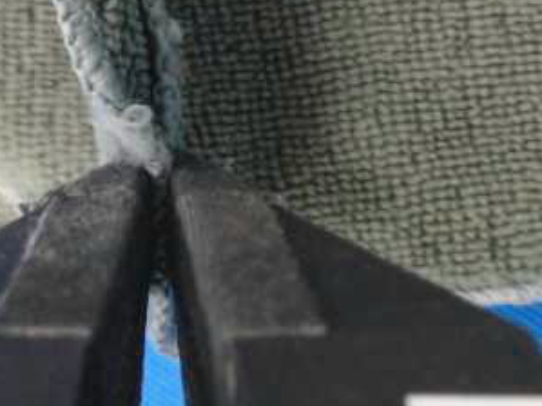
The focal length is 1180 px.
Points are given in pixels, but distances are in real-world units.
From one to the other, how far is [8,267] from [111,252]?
0.039ft

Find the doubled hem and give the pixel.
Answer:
(111, 35)

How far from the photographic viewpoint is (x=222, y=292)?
0.105 meters

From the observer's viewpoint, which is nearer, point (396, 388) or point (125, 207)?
point (396, 388)

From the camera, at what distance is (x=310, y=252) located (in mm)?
113

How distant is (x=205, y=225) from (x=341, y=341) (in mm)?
37

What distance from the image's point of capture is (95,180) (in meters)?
0.138

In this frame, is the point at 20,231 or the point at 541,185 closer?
the point at 20,231

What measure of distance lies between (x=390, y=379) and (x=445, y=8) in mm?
113

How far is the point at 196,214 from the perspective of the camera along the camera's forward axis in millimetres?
130

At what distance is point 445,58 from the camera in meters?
0.187

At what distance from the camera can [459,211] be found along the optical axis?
0.602 ft

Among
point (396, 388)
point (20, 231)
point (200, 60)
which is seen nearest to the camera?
point (396, 388)

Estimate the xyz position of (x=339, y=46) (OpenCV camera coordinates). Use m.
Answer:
(0.011, -0.025, 0.186)

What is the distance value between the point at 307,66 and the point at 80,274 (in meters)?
0.087

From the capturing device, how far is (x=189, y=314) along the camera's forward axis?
120mm

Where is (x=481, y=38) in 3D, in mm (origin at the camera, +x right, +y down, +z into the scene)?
(33, -26, 188)

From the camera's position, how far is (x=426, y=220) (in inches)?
7.15
